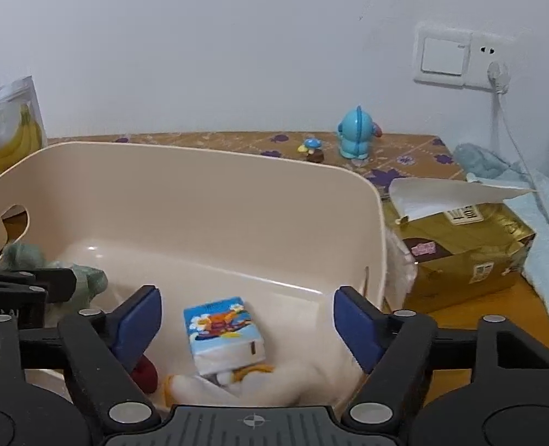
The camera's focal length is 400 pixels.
Check: the surface at (308, 410) nearer than 2.8 centimetres to camera? True or false?
False
Taking depth into account, what's the distance between the surface at (359, 332) and the surface at (478, 285) in centimetres? Digits only.
25.1
How far away does the surface at (420, 294) sit from the point where this was shot in centimetres? Digits only.
30.1
Between the surface at (478, 285) and the surface at (386, 103), which is at greater depth?
surface at (386, 103)
What is the depth value of the surface at (530, 257) in centimetres? Digits only.
35.7
Determine whether the surface at (465, 319) is positioned farther from the camera than the surface at (359, 332). True or false?
True
